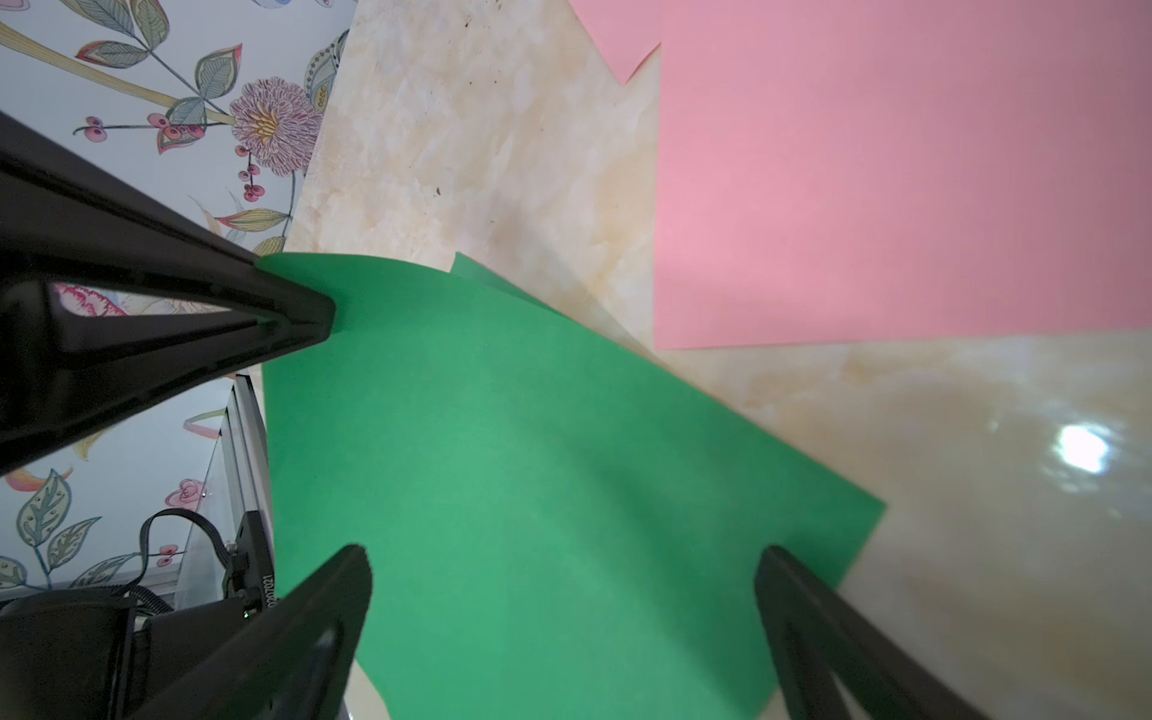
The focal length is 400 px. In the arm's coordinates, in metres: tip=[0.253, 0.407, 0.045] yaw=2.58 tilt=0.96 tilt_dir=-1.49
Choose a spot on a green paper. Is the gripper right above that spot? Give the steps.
Green paper: pixel (561, 501)
Spot straight below the gripper: (620, 558)
Offset right in the image ~ -0.020 m
Offset up in the image ~ 0.012 m
Image right, in the arm's axes = (cos(yaw), sin(yaw)) = (cos(2.58), sin(2.58)) = (-0.846, 0.533)
Image up, in the arm's axes = (-sin(yaw), cos(yaw)) = (-0.533, -0.846)
Move = offset right * image right + offset up * image up = -0.020 * (-0.846, 0.533) + 0.012 * (-0.533, -0.846) = (0.011, -0.021) m
Goal = tip + move = (0.253, 0.407) + (0.011, -0.021) = (0.264, 0.386) m
Distance to move = sqrt(0.011**2 + (-0.021)**2) = 0.024 m
Lined up (within 0.02 m)? 0.024 >= 0.02, so no
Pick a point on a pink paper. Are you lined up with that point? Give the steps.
Pink paper: pixel (906, 176)
Spot straight below the gripper: (620, 558)
Offset right in the image ~ 0.075 m
Offset up in the image ~ 0.082 m
Image right, in the arm's axes = (cos(yaw), sin(yaw)) = (cos(2.58), sin(2.58)) = (-0.846, 0.533)
Image up, in the arm's axes = (-sin(yaw), cos(yaw)) = (-0.533, -0.846)
Move = offset right * image right + offset up * image up = 0.075 * (-0.846, 0.533) + 0.082 * (-0.533, -0.846) = (-0.107, -0.029) m
Goal = tip + move = (0.253, 0.407) + (-0.107, -0.029) = (0.146, 0.378) m
Distance to move = sqrt((-0.107)**2 + (-0.029)**2) = 0.111 m
Lined up (within 0.02 m)? 0.111 >= 0.02, so no
